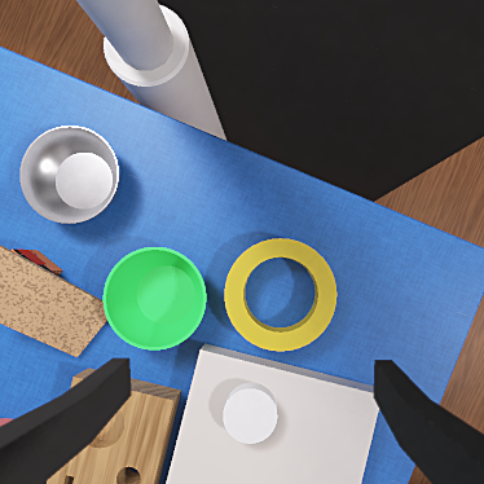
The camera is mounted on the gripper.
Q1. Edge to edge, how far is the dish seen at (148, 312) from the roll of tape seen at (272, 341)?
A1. 1.8 centimeters.

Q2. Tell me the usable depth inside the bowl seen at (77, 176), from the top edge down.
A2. 2.5 centimeters.

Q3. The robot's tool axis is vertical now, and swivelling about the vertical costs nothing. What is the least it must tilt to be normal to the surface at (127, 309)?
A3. 61°.

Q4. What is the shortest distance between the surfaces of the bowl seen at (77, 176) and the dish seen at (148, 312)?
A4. 5.2 centimeters.

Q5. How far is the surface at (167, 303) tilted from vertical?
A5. 90°.

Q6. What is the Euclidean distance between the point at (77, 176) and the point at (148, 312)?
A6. 16.5 centimeters.

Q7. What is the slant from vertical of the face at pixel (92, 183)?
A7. 90°.

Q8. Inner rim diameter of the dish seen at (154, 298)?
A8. 9.4 centimeters.

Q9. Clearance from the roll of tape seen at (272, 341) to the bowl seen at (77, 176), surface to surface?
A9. 13.7 centimeters.

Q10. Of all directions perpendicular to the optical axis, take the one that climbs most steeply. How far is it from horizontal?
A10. 6°.

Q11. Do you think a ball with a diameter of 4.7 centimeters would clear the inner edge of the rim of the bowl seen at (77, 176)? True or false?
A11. True.

